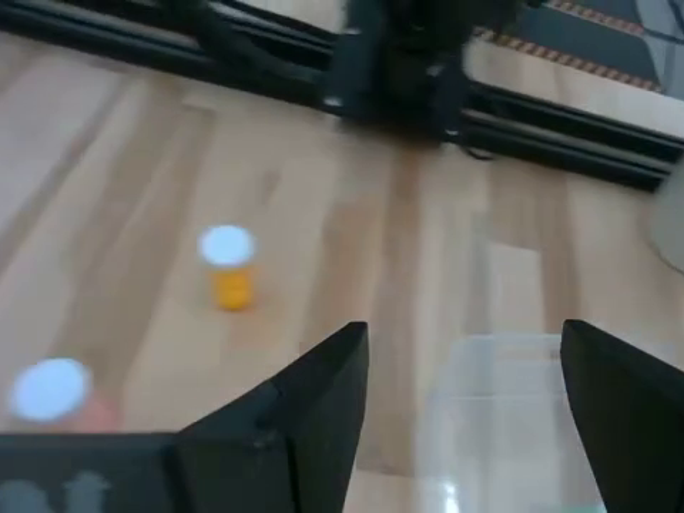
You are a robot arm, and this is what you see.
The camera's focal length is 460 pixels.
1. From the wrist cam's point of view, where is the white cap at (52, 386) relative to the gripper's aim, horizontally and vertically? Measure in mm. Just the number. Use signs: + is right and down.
(-159, 62)
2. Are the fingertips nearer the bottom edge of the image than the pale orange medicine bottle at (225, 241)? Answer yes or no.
Yes
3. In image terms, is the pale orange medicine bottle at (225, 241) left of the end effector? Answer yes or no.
Yes
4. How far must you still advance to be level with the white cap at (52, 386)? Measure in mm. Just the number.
65
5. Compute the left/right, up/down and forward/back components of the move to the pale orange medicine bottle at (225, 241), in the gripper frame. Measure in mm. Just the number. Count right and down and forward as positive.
(-107, 23, 141)
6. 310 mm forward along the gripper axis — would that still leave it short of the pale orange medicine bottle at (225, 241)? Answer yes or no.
No
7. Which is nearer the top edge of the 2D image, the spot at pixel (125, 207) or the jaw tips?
The spot at pixel (125, 207)
